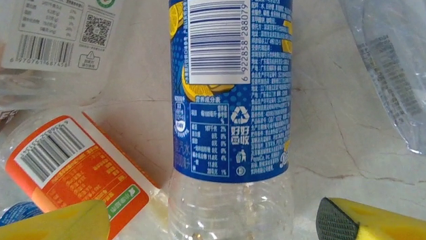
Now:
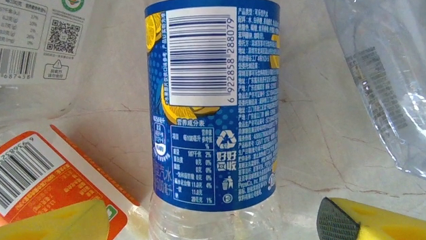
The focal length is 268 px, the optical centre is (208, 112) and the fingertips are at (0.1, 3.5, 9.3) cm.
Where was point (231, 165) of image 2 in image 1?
[244, 139]
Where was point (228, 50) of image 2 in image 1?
[243, 33]
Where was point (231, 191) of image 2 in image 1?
[244, 164]
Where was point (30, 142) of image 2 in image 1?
[65, 125]
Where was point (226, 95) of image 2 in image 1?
[240, 73]
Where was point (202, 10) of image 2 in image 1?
out of view
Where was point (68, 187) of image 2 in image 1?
[96, 166]
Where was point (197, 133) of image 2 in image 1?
[213, 109]
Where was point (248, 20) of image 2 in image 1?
[260, 6]
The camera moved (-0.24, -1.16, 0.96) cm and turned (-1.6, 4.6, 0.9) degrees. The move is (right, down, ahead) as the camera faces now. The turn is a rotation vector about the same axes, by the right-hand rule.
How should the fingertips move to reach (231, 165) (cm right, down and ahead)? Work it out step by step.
Match in image 1: (244, 139)
Lens distortion: small
Corrected for the turn = (244, 139) rotated by (1.6, -4.6, -0.9) degrees = (223, 131)
Shift in y = 131 - 165 = -34 px
Pixels from centre = 131 - 112 = 19 px
Depth = (focal length * move down - pixels from centre * move ahead) / shift = (268 * (-1.16) - 19 * 0.96) / (-34) = (-310.88 - 18.24) / (-34) = -329.12 / (-34) = 9.7 cm
Right of the camera = (x - centre x) * depth / focal length = (231 - 208) * 9.7 / 268 = 0.8 cm
Down from the camera = (y - centre y) * depth / focal length = (165 - 112) * 9.7 / 268 = 1.9 cm
Offset = (right, down, depth) - fingertips = (0.8, 1.9, 9.7) - (0.1, 3.5, 9.3) = (0.7, -1.6, 0.4) cm
Between the fingers? maybe
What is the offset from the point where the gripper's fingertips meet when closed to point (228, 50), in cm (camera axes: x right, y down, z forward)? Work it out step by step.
Match in image 1: (243, 33)
Lens distortion: small
Corrected for the turn = (243, 33) rotated by (1.6, -4.6, -0.9) degrees = (220, 25)
Shift in y = 25 - 50 = -25 px
Pixels from centre = 25 - 112 = -87 px
Depth = (focal length * move down - pixels from centre * move ahead) / shift = (268 * (-1.16) - (-87) * 0.96) / (-25) = (-310.88 - (-83.52)) / (-25) = -227.36 / (-25) = 9.1 cm
Right of the camera = (x - centre x) * depth / focal length = (228 - 208) * 9.1 / 268 = 0.7 cm
Down from the camera = (y - centre y) * depth / focal length = (50 - 112) * 9.1 / 268 = -2.1 cm
Offset = (right, down, depth) - fingertips = (0.7, -2.1, 9.1) - (0.1, 3.5, 9.3) = (0.6, -5.6, -0.2) cm
Between the fingers? no
